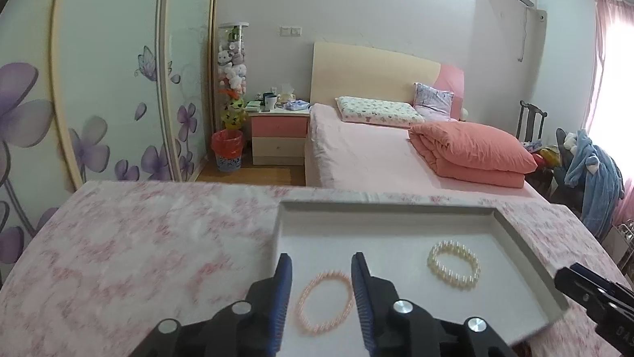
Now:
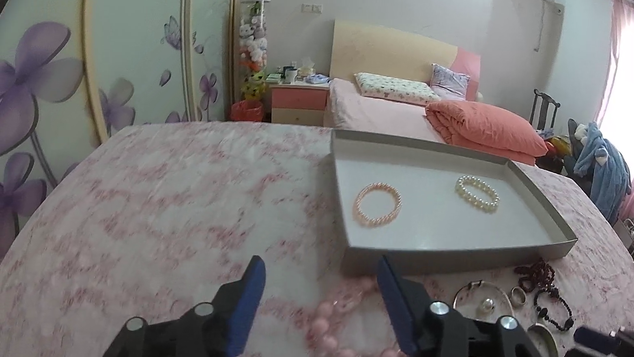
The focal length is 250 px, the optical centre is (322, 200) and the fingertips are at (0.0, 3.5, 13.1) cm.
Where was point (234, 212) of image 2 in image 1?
[170, 312]
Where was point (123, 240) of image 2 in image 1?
[77, 332]
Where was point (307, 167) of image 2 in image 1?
[252, 250]
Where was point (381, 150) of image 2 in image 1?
[339, 220]
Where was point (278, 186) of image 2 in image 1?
[217, 279]
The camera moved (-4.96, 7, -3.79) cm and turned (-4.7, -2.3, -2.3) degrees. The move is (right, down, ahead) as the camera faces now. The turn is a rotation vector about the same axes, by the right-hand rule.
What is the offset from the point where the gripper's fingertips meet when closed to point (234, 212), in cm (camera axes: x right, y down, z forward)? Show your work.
Same point in image 1: (170, 312)
Lens distortion: too large to triangulate
Estimated depth ≈ 23.1 cm
Right of the camera ≈ -8.5 cm
Down from the camera ≈ 1.2 cm
From the fingertips = (right, down, depth) - fingertips = (-8.5, 1.2, 23.1) - (0.0, 3.5, 13.1) = (-8.5, -2.3, 10.0) cm
If I closed now, would that point be between the fingertips? no
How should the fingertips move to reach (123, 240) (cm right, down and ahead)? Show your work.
Same point in image 1: (77, 332)
Lens distortion: too large to triangulate
Estimated depth ≈ 18.1 cm
Right of the camera ≈ -19.0 cm
Down from the camera ≈ 3.9 cm
From the fingertips = (right, down, depth) - fingertips = (-19.0, 3.9, 18.1) - (0.0, 3.5, 13.1) = (-19.0, 0.4, 5.0) cm
If I closed now, would that point be between the fingertips? no
